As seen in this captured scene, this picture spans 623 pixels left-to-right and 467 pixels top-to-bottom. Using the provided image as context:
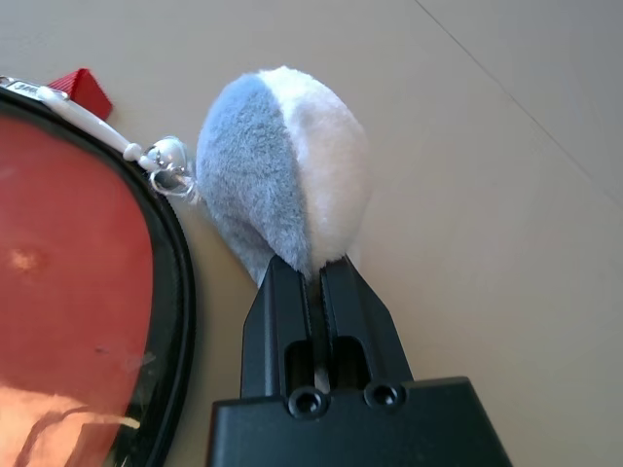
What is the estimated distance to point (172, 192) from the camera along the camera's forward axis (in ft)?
0.559

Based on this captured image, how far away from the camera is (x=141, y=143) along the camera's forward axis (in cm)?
18.2

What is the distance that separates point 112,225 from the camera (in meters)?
0.156

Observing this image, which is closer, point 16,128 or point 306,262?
point 306,262

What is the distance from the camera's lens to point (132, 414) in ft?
0.448

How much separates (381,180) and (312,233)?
3.95 inches

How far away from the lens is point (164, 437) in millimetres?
137

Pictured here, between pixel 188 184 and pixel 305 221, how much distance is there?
0.274ft

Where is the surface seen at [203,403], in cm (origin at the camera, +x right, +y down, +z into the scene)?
(-4.0, 6.7, 15.0)

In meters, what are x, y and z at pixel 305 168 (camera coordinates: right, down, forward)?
(0.000, -0.019, 0.111)

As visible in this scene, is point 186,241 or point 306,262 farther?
point 186,241

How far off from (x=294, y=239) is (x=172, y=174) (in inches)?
3.31

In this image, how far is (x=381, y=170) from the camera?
0.202 m

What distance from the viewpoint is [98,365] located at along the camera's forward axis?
138mm

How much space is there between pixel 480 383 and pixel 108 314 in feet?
0.535

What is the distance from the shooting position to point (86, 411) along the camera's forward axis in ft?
0.435

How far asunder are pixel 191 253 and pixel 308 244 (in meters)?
0.076

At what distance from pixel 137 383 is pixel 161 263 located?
0.152ft

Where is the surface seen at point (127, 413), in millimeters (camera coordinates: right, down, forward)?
(-64, 65, 136)

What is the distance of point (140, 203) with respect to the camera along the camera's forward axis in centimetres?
16.2
